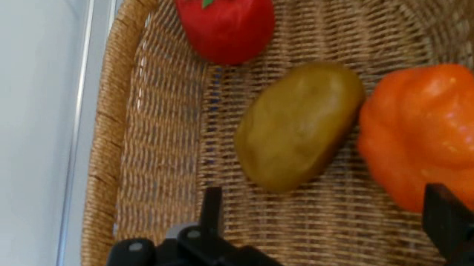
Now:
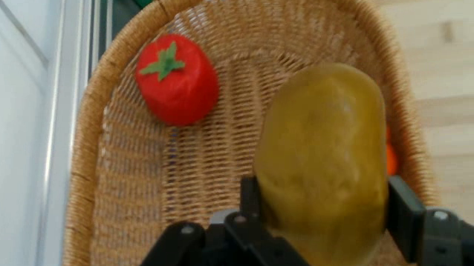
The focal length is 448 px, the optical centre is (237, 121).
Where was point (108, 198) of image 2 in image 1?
[139, 144]
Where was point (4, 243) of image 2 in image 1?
[29, 180]
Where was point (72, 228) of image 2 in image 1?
[95, 176]
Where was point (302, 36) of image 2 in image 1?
out of view
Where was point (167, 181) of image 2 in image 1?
[207, 129]
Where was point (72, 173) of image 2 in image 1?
[98, 112]
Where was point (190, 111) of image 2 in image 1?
[239, 49]
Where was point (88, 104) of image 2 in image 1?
[120, 30]
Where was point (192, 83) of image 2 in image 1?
[243, 13]
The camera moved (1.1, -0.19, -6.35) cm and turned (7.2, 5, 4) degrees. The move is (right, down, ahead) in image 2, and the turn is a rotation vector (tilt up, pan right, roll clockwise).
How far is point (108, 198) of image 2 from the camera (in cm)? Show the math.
In image 1: (139, 144)
Lens distortion: small
Corrected for the turn = (139, 144) rotated by (-7.2, -5, -4) degrees = (99, 211)
Disparity in y = 211 - 198 = 13 px
Pixels from centre = 211 - 121 = 90 px
Depth = (focal length * move down - pixels from centre * move ahead) / disparity = (448 * (-0.19) - 90 * (-6.35)) / 13 = (-85.12 - (-571.5)) / 13 = 486.38 / 13 = 37.4 cm
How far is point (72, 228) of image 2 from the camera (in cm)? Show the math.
In image 1: (95, 176)
Lens distortion: small
Corrected for the turn = (95, 176) rotated by (-7.2, -5, -4) degrees = (53, 249)
Disparity in y = 249 - 228 = 21 px
Pixels from centre = 249 - 121 = 128 px
Depth = (focal length * move down - pixels from centre * move ahead) / disparity = (448 * (-0.19) - 128 * (-6.35)) / 21 = (-85.12 - (-812.8)) / 21 = 727.68 / 21 = 34.7 cm
